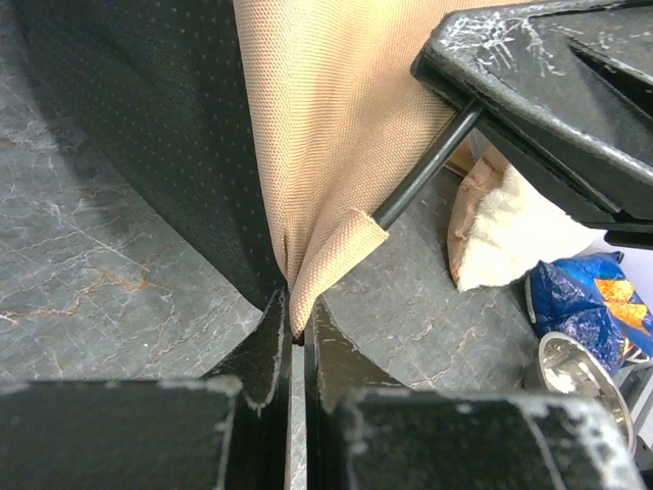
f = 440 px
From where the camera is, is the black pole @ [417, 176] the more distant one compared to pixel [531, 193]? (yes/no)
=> no
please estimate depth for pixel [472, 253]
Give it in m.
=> 0.502 m
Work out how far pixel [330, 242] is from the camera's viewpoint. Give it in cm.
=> 12.3 cm
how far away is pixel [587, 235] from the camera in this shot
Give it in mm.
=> 628 mm
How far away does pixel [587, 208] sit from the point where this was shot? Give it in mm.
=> 141 mm
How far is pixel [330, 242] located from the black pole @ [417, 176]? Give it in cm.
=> 3.0 cm
